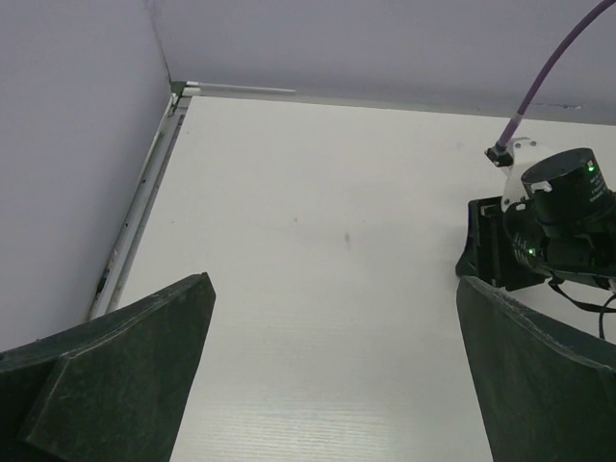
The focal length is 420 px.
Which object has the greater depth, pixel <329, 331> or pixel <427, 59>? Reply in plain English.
Pixel <427, 59> is more distant.
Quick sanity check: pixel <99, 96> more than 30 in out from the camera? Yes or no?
No.
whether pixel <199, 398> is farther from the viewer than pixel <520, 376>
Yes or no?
Yes.
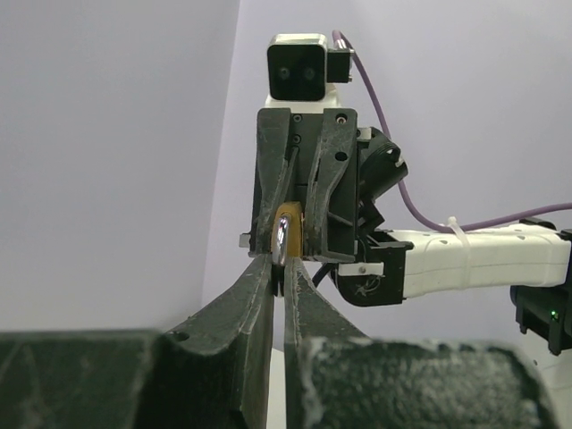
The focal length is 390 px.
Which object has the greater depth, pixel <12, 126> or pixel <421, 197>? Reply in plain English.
Pixel <421, 197> is more distant.
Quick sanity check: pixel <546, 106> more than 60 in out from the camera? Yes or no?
No.
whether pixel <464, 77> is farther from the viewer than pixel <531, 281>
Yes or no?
Yes.
